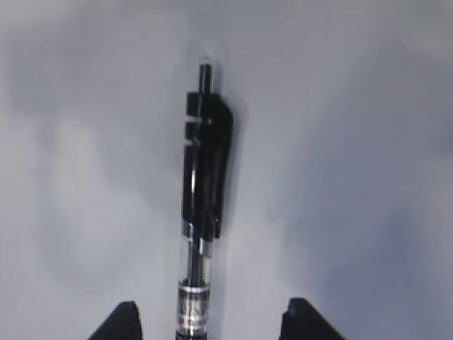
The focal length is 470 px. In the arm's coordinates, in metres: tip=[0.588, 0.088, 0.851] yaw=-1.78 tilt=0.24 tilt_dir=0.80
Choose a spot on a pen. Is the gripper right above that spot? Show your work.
Pen: at (198, 292)
Spot straight below the gripper: (235, 238)
Gap right in the image ~ -0.012 m
Gap up in the image ~ -0.016 m
Image right, in the arm's axes = (cos(yaw), sin(yaw)) = (cos(-1.78), sin(-1.78)) = (-0.208, -0.978)
Image up, in the arm's axes = (-sin(yaw), cos(yaw)) = (0.978, -0.208)
Move = gap right * image right + gap up * image up = -0.012 * (-0.208, -0.978) + (-0.016) * (0.978, -0.208) = (-0.013, 0.015) m
Target = tip + move = (0.588, 0.088) + (-0.013, 0.015) = (0.575, 0.103) m
Distance to move = sqrt((-0.013)**2 + 0.015**2) = 0.01985 m
Lined up (within 0.02 m)? 0.01985 < 0.02, so yes
